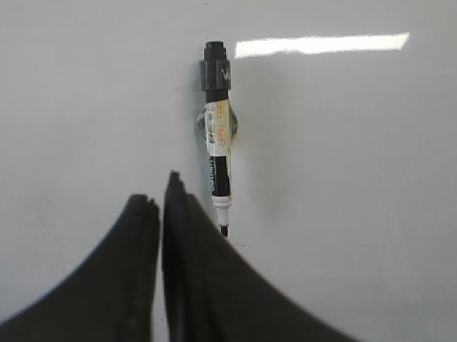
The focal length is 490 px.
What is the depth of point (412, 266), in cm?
35.6
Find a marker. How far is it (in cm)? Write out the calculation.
Pixel: (216, 65)
Opposite edges: (205, 139), (231, 137)
Span in pixels = √((231 − 205)² + (139 − 137)²) = 26 px
Physical span ≈ 1.8 cm
Distance from the camera = focal length × physical span / span in pixels = 490 × 1.8 / 26 = 33.9 cm
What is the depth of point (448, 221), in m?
0.352
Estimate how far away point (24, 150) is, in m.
0.377
